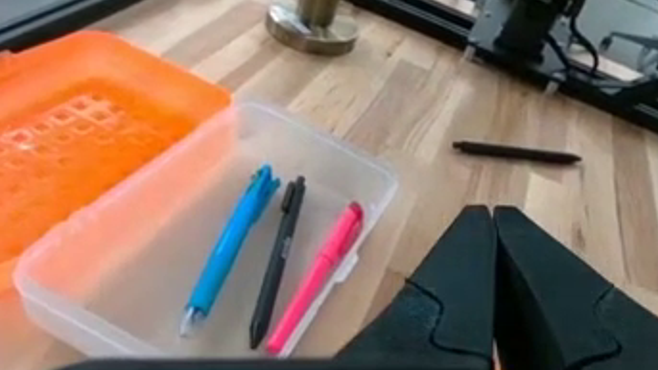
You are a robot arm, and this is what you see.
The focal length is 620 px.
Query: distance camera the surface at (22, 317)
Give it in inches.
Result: 13.8
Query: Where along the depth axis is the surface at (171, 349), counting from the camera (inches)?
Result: 13.7
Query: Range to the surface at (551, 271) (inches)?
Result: 3.0
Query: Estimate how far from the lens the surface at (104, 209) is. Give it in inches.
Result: 14.4
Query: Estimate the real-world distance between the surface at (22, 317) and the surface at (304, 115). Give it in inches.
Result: 10.6
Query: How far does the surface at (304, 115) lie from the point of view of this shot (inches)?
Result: 21.6
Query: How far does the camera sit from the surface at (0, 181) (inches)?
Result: 16.1
